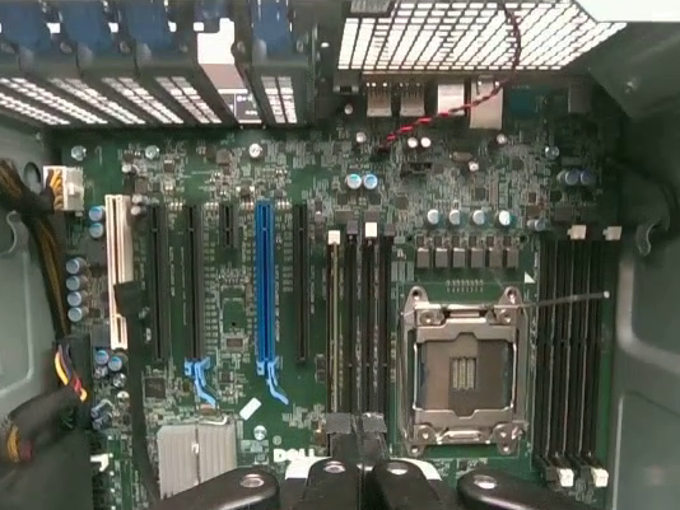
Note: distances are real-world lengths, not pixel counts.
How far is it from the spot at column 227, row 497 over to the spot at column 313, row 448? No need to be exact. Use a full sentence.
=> Measured in 3D, the distance from the spot at column 227, row 497 to the spot at column 313, row 448 is 219 mm.
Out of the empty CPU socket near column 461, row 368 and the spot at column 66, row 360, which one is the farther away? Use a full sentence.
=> Between the empty CPU socket near column 461, row 368 and the spot at column 66, row 360, the object deeper in the scene is the empty CPU socket near column 461, row 368.
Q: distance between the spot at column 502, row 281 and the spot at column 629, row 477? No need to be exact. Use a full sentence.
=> Measured in 3D, the distance from the spot at column 502, row 281 to the spot at column 629, row 477 is 136 mm.
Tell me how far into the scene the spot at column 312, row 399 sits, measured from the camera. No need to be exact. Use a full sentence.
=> Looking through the camera, the spot at column 312, row 399 is about 296 mm away.
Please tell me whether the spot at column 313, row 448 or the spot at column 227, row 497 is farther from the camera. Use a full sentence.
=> Comparing the spot at column 227, row 497 and the spot at column 313, row 448, the more distant object is the spot at column 313, row 448.
